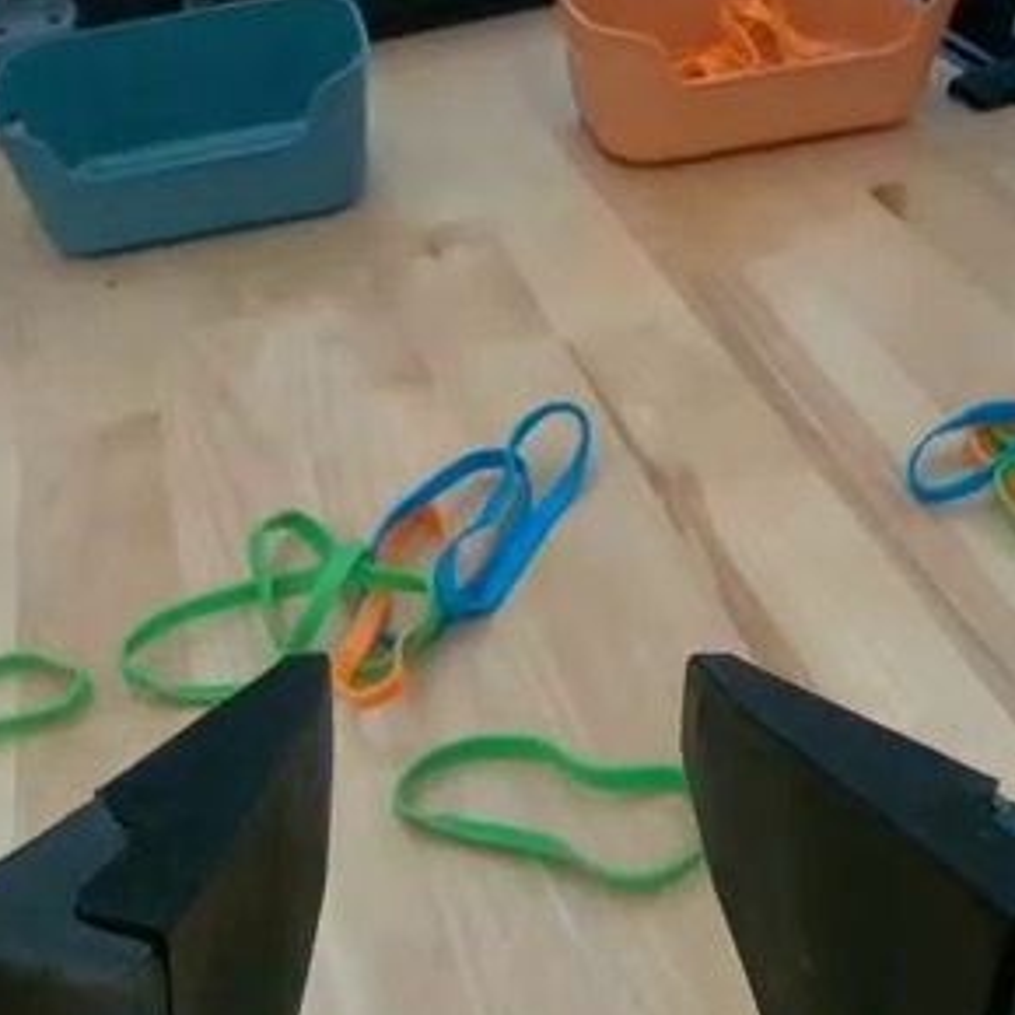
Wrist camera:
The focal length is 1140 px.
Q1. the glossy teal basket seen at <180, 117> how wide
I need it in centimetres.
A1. 14.1

